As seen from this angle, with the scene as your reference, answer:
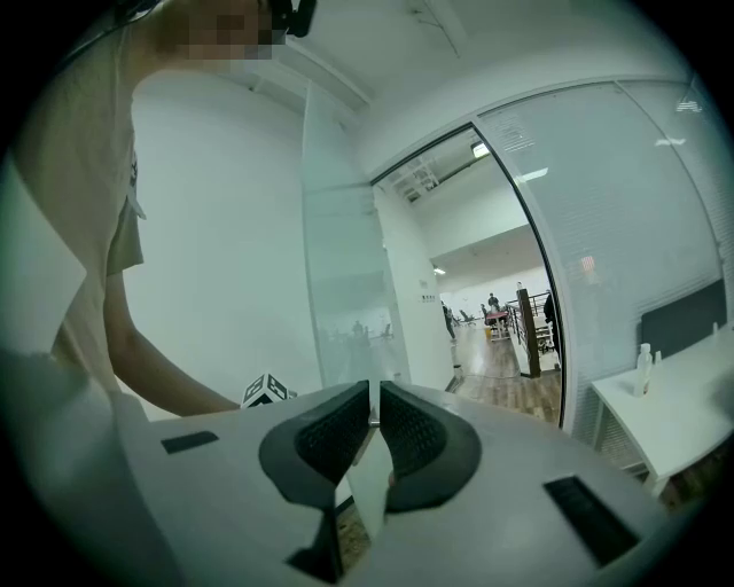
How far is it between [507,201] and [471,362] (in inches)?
119.37

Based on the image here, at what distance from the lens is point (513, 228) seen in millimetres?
1915

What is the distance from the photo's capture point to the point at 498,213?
202.5cm

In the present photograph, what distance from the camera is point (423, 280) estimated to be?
94.48 inches

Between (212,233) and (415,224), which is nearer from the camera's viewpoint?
(212,233)

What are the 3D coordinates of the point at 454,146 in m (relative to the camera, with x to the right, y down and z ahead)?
(1.078, -1.872, 1.667)

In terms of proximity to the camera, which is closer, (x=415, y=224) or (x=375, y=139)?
(x=375, y=139)

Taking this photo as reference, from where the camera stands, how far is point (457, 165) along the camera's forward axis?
223.5 cm

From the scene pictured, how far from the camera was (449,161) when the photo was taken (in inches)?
84.27

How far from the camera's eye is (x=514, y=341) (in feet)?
10.759

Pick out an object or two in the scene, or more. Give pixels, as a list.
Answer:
- small bottle [643, 368]

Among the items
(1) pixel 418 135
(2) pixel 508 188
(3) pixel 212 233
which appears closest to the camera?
(3) pixel 212 233

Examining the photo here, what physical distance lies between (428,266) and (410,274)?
2.581 ft

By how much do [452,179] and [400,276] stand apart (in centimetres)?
206.6

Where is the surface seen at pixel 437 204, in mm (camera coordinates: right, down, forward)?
(1138, -1493, 2610)

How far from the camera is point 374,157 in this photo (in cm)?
116.6

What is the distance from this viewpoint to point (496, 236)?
2.119 metres

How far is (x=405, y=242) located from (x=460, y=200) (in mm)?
1259
